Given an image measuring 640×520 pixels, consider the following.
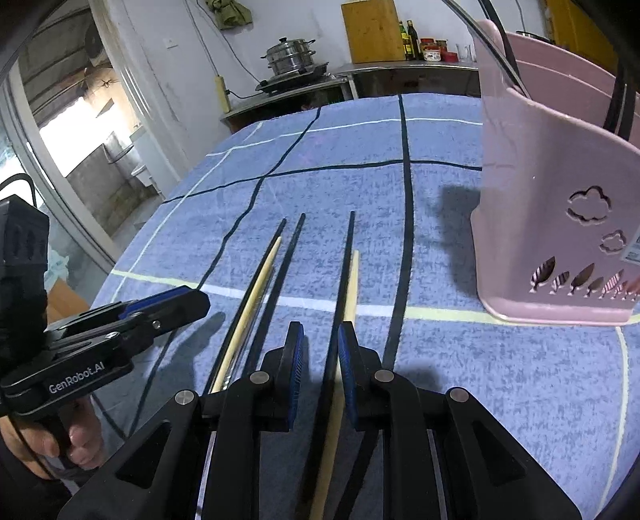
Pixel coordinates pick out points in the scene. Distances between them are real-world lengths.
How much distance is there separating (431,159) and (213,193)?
0.278 m

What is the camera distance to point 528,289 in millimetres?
89

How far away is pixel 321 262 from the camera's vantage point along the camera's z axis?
171mm

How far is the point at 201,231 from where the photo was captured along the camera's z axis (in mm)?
253

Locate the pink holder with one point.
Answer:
(560, 192)

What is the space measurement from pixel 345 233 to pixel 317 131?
261mm

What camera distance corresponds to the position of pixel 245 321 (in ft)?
0.513

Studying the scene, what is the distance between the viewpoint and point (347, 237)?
17.9 cm

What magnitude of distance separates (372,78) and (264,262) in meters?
1.372

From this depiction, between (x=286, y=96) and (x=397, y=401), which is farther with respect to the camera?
(x=286, y=96)

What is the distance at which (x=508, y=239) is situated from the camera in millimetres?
86

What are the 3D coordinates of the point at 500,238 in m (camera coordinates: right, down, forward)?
(0.089, -0.015, 0.096)

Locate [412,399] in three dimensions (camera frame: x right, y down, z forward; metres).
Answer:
(0.029, 0.040, 0.065)

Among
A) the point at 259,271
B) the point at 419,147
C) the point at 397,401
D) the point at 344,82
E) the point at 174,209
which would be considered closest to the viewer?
the point at 397,401

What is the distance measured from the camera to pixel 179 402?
0.198 ft

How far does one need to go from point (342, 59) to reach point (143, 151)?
155.7 cm

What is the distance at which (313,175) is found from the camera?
25.1 cm

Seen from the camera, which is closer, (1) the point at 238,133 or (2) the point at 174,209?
(2) the point at 174,209
